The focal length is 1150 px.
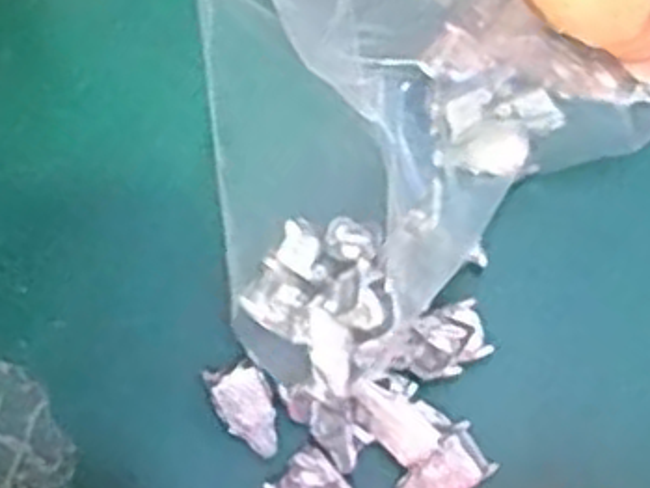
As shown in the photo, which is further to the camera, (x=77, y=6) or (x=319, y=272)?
(x=77, y=6)

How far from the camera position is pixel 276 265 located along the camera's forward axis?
36.2 cm

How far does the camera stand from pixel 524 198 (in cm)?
37.7

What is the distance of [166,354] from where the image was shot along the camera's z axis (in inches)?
14.61

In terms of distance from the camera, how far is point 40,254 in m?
0.377

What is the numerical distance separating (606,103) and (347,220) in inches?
3.66

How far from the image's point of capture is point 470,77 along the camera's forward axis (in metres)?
0.376

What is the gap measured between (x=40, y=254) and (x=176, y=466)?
0.268 ft

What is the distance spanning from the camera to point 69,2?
39.9cm

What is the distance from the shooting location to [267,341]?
0.368 meters

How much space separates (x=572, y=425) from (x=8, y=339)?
0.594 ft

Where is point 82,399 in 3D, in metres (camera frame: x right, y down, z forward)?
(-0.077, 0.049, 0.369)

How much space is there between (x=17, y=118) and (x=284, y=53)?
0.310 feet

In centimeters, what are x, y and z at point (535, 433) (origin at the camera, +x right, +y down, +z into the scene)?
(6.5, 5.8, 36.2)

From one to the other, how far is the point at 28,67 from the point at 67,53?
1.4 centimetres

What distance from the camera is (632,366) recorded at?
1.218 feet

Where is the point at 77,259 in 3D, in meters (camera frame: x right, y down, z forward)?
(-0.081, 0.005, 0.377)

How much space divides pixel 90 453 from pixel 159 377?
3.1cm

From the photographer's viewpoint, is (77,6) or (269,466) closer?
(269,466)

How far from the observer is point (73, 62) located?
390 mm
